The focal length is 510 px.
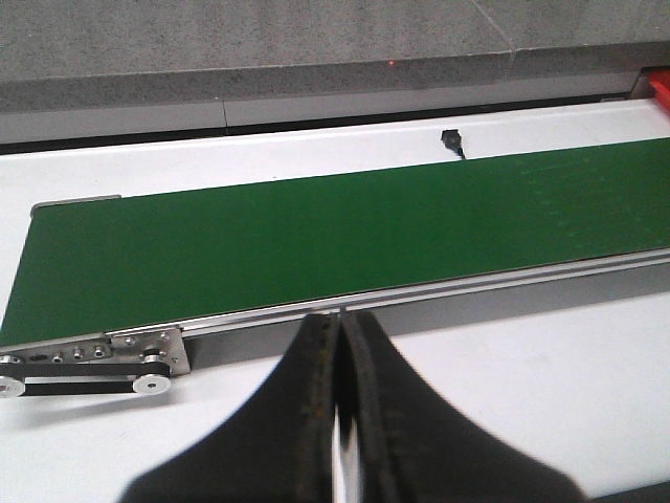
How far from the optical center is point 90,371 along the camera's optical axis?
0.369 metres

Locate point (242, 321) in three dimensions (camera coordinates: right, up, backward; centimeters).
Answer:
(-7.2, -7.2, -39.7)

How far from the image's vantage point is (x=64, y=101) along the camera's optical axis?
1.944ft

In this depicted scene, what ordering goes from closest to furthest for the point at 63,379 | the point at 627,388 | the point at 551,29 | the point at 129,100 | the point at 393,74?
the point at 63,379 < the point at 627,388 < the point at 129,100 < the point at 393,74 < the point at 551,29

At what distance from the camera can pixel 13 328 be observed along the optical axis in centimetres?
37.6

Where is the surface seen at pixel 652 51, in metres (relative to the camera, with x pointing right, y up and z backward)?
(0.427, 0.237, -0.697)

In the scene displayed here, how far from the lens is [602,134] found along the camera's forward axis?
27.46 inches

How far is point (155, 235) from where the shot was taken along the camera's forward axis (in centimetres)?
44.7

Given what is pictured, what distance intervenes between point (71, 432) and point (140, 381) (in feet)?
0.237

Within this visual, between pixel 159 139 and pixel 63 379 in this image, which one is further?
pixel 159 139

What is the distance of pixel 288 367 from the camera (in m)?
0.092

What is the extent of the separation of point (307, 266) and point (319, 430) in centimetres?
35.4

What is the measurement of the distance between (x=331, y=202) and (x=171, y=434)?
235mm

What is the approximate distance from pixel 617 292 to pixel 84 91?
23.84 inches

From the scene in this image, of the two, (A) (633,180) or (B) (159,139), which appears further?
(B) (159,139)

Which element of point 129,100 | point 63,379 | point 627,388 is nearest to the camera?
point 63,379

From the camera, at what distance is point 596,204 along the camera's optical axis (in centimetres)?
48.4

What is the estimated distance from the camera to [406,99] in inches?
26.83

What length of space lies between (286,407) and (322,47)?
0.618 metres

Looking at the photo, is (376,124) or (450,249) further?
(376,124)

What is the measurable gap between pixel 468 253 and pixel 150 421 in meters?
0.291

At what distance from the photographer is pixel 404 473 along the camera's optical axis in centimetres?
6.1

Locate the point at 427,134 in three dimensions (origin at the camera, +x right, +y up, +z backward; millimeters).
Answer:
(122, 125, -685)
